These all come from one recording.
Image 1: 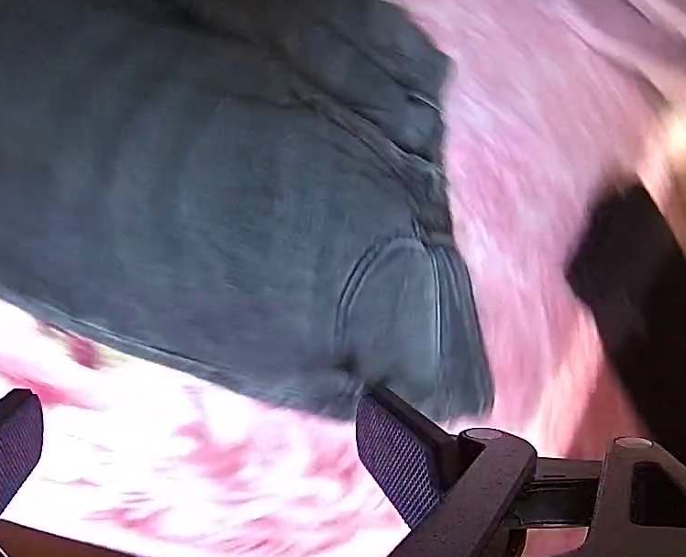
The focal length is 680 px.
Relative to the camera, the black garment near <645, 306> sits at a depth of 73.9 centimetres.
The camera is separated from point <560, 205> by 74.4 centimetres.
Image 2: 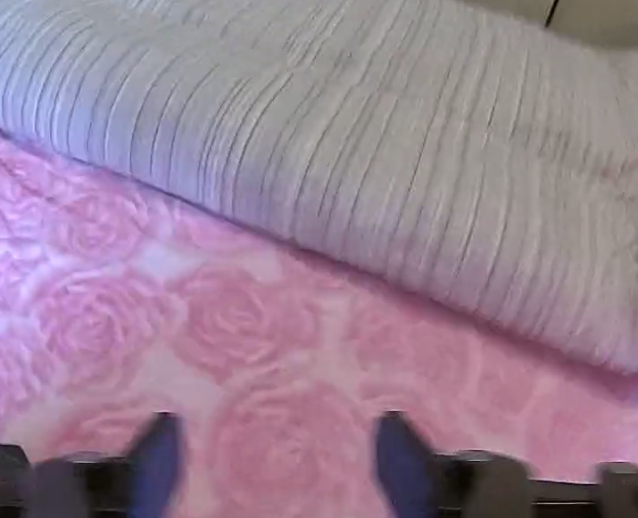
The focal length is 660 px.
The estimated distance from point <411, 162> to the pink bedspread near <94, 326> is 29.0 centimetres.
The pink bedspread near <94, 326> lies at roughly 49.1 centimetres from the camera.
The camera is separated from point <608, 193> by 58.0 centimetres.
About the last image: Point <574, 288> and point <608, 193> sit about 13.7 centimetres from each other.
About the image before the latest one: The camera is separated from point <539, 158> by 74.5 centimetres.
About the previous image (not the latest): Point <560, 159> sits 78.7 centimetres from the camera.
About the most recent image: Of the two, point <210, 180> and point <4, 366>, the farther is point <210, 180>.
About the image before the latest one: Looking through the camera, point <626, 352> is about 72.1 centimetres away.
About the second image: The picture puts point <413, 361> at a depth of 53.4 centimetres.
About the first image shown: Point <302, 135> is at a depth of 44.6 centimetres.
